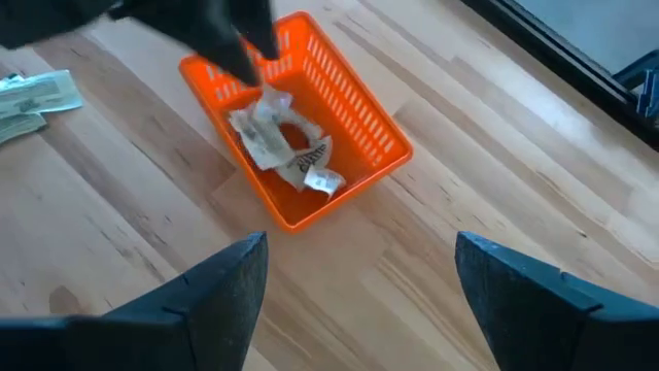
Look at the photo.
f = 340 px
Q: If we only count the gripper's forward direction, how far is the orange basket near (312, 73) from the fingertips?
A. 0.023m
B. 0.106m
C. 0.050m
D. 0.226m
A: D. 0.226m
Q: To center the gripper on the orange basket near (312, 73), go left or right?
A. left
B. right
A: A. left
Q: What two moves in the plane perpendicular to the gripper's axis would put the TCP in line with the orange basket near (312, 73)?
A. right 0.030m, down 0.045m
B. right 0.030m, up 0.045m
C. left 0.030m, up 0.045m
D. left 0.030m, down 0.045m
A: C. left 0.030m, up 0.045m
